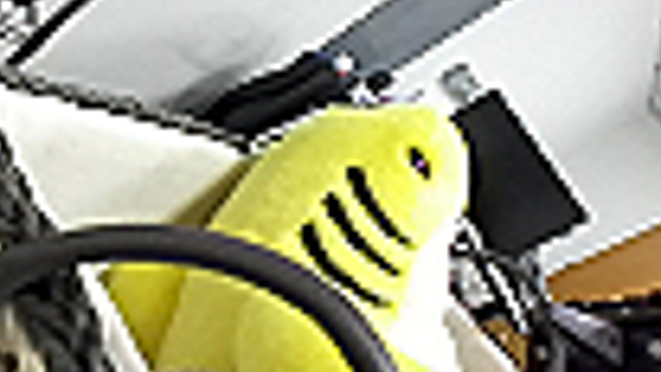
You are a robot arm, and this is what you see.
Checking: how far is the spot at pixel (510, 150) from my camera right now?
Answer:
Close to 218.9 centimeters.
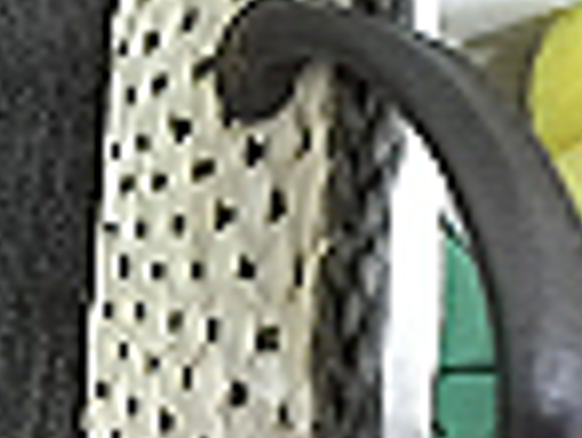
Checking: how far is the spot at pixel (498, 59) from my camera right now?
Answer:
Close to 32.5 centimeters.
